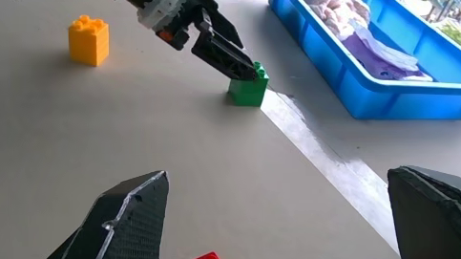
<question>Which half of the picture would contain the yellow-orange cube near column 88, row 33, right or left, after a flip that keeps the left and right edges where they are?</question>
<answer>left</answer>
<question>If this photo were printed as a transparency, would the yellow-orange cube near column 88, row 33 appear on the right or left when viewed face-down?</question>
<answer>right</answer>
